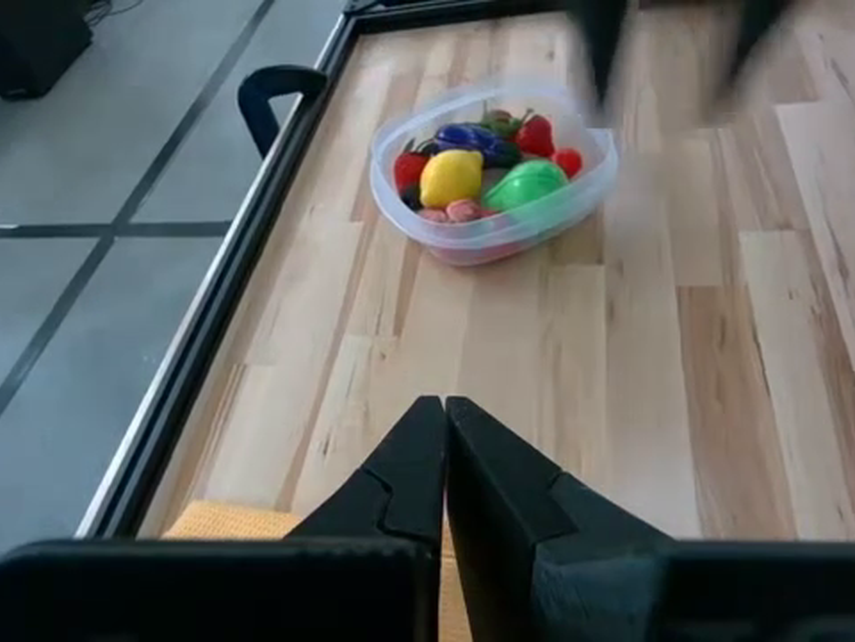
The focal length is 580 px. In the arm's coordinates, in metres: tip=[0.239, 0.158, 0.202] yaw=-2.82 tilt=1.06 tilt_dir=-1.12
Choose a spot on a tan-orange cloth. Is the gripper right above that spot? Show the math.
Tan-orange cloth: at (211, 519)
Going straight down, the gripper lands: below the picture
Gap right in the picture ≈ -0.173 m
Gap up in the picture ≈ 0.075 m
Picture right, in the arm's axes = (cos(yaw), sin(yaw)) = (cos(-2.82), sin(-2.82)) = (-0.949, -0.316)
Picture up, in the arm's axes = (-sin(yaw), cos(yaw)) = (0.316, -0.949)
Move = gap right × picture right + gap up × picture up = -0.173 × (-0.949, -0.316) + 0.075 × (0.316, -0.949) = (0.188, -0.017) m
Target = tip + move = (0.239, 0.158) + (0.188, -0.017) = (0.427, 0.141) m
Distance to move = √(0.188² + (-0.017)²) = 0.189 m
Lined up (within 0.02 m)? 0.189 ≥ 0.02, so no
